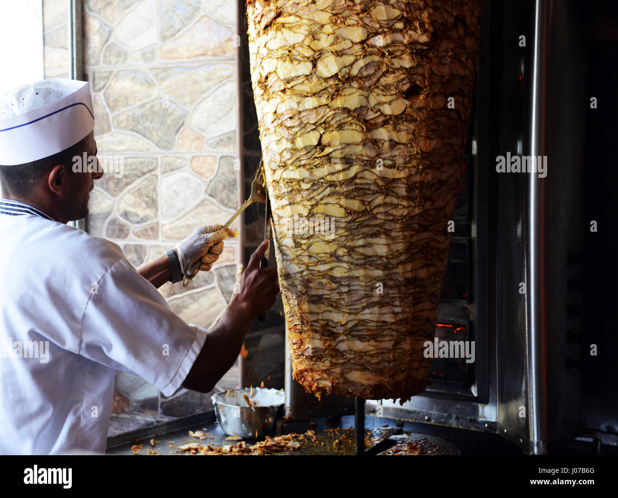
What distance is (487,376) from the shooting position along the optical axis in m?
1.98

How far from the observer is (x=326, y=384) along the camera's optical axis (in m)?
1.38

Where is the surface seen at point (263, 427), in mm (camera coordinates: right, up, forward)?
(-160, -625, 2051)

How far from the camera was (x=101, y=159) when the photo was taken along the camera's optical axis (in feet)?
11.7

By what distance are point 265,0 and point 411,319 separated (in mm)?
769

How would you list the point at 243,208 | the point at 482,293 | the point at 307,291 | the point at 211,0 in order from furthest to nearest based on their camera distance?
the point at 211,0
the point at 482,293
the point at 243,208
the point at 307,291

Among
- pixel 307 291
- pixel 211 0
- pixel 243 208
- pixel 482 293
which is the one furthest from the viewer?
pixel 211 0

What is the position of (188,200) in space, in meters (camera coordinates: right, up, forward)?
(-0.69, 0.28, 3.37)

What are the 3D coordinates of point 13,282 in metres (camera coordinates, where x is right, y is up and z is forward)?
(-0.72, -0.08, 1.43)

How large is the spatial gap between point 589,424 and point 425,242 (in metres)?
1.18

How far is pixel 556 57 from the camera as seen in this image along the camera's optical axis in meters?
1.79

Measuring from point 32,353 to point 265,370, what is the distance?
2.03 metres

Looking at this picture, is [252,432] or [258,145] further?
[258,145]

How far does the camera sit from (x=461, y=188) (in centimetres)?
158

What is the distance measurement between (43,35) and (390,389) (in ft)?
11.1

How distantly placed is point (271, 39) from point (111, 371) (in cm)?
96

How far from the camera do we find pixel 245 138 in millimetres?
3221

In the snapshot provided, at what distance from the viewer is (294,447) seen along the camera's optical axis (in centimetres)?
190

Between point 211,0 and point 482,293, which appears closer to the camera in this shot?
point 482,293

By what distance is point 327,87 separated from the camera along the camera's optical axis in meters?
1.21

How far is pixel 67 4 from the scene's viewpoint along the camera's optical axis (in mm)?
3596

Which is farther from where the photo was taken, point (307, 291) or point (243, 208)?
point (243, 208)

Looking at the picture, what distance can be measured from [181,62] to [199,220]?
902 mm
